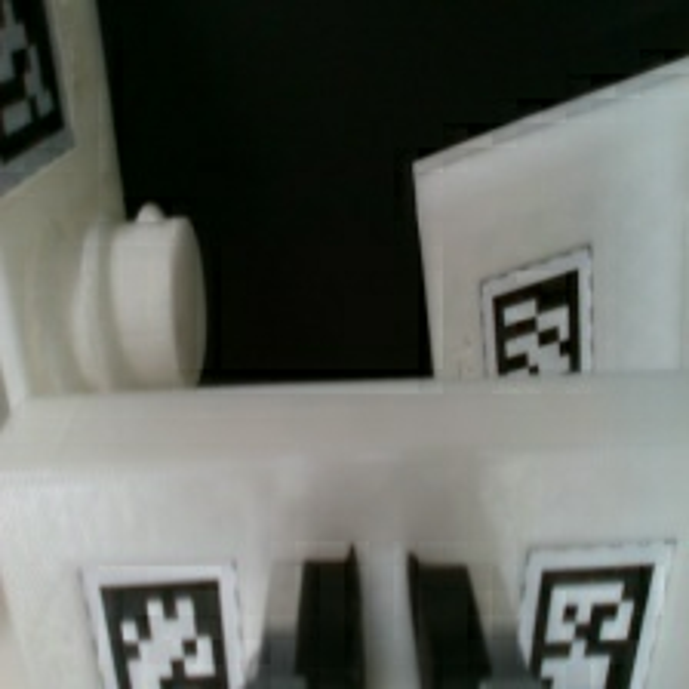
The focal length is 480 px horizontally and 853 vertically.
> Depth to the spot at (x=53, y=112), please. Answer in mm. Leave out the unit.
93
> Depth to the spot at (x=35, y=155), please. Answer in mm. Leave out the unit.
88
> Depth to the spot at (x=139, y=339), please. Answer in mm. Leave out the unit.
92
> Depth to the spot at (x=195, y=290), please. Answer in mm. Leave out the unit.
101
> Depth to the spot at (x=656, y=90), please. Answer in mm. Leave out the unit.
107
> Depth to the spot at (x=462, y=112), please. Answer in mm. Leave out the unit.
119
